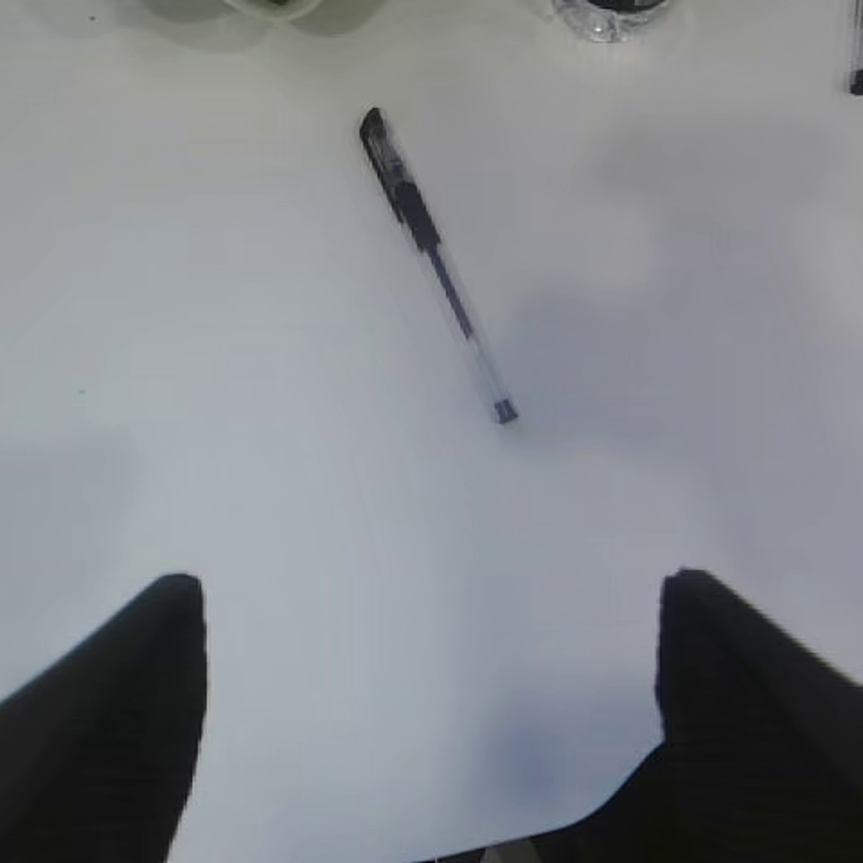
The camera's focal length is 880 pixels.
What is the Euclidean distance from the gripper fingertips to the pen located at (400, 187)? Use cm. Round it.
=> 29 centimeters
